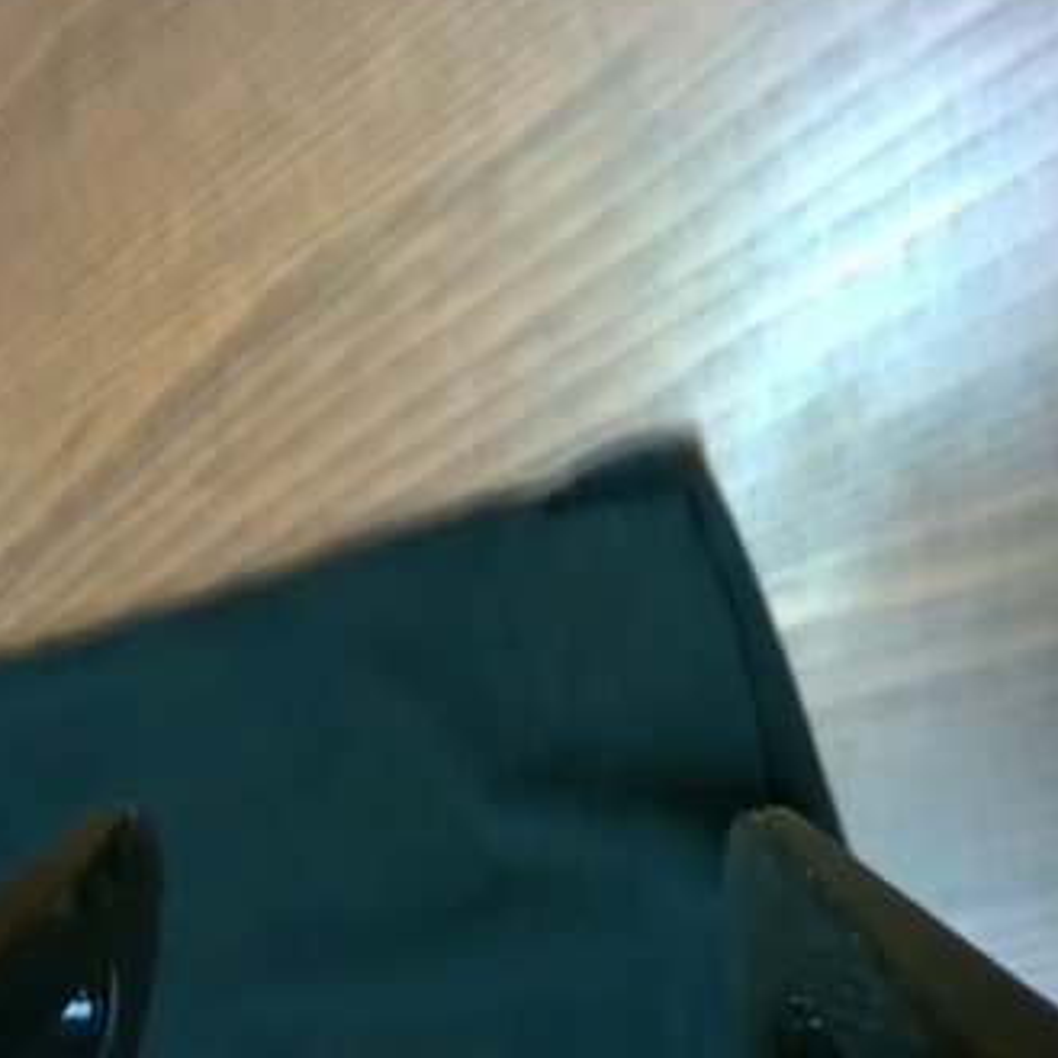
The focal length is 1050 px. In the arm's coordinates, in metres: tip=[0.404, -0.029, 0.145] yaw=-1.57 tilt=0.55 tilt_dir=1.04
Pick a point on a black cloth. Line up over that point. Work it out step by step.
Black cloth: at (435, 741)
Spot straight below the gripper: (767, 539)
Error right in the picture ≈ -0.083 m
Error up in the picture ≈ -0.064 m
Picture right, in the arm's axes = (cos(yaw), sin(yaw)) = (cos(-1.57), sin(-1.57)) = (0.001, -1.000)
Picture up, in the arm's axes = (-sin(yaw), cos(yaw)) = (1.000, 0.001)
Move = error right · picture right + error up · picture up = -0.083 · (0.001, -1.000) + (-0.064) · (1.000, 0.001) = (-0.064, 0.083) m
Target = tip + move = (0.404, -0.029) + (-0.064, 0.083) = (0.340, 0.054) m
Length of the move = √((-0.064)² + 0.083²) = 0.105 m
Lined up to begin with (within 0.02 m)? 0.105 ≥ 0.02, so no
